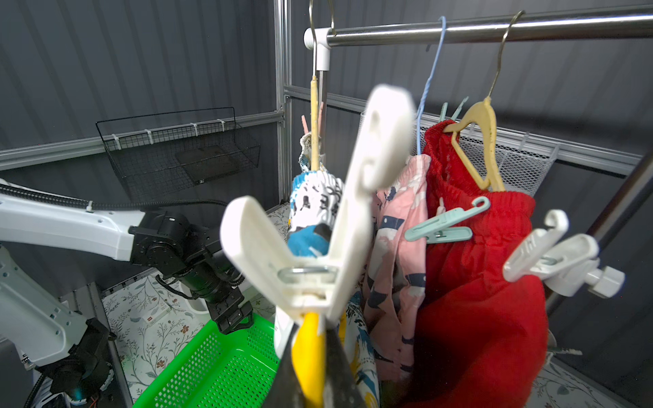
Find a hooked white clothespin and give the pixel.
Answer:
(353,219)

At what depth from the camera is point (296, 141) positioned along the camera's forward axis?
0.98 metres

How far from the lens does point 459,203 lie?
274mm

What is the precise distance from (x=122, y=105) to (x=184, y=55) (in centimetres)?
20.6

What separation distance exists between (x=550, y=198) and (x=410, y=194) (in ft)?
1.49

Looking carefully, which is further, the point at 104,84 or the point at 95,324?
the point at 104,84

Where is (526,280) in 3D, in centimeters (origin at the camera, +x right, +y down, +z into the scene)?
(15.4, 5.5, 16.7)

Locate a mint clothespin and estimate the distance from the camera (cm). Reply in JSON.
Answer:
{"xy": [442, 226], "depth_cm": 22.1}

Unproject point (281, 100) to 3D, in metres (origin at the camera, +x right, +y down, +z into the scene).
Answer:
(-0.141, -0.375, 0.918)

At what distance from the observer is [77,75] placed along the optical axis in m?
0.51

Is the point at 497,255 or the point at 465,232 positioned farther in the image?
the point at 465,232

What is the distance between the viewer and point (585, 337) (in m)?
0.52

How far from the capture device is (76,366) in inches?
15.74

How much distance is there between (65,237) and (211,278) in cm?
19.1

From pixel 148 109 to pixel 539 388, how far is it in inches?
45.33

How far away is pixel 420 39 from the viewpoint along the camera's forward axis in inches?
11.12

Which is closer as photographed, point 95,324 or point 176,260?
point 176,260

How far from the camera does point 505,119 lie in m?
0.50

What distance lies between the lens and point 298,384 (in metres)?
0.06

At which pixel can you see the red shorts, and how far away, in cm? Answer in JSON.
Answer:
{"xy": [476, 300], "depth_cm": 20.6}
